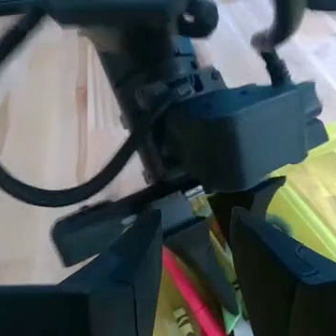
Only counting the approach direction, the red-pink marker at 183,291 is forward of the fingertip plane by 3 in.
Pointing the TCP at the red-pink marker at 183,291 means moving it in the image down.
